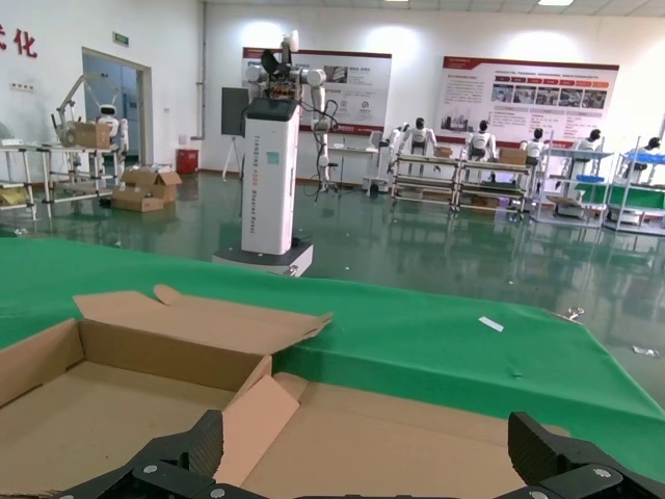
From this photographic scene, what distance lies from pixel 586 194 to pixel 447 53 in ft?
9.300

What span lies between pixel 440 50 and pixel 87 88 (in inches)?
193.28

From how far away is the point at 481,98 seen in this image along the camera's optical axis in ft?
19.799

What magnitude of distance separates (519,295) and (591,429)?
277.0 centimetres

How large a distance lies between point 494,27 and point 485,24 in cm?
12.7

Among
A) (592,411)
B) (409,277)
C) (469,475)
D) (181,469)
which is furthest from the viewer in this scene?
(409,277)

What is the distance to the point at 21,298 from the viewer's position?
0.636 m

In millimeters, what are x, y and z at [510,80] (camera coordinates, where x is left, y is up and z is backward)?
(-2562, 2496, -5881)

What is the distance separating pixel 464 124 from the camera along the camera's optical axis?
614.9cm

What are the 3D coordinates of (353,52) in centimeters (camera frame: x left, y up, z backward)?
(-29.1, 304.6, -618.9)

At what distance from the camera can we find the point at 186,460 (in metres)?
0.121

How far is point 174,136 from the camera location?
6.671 meters

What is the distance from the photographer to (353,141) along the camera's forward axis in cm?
649.0

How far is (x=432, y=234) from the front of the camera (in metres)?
4.518

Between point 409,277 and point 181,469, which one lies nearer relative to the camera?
point 181,469

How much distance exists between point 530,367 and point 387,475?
0.288 metres

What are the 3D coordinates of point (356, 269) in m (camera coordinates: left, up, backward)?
(-0.179, -0.144, -3.306)

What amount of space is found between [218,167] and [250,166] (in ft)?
16.004

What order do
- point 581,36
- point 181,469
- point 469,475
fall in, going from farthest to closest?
point 581,36, point 469,475, point 181,469

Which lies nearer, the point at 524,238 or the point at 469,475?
the point at 469,475

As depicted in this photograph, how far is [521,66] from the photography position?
5.823m

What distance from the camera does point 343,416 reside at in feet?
1.406

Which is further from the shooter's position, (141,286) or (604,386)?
(141,286)
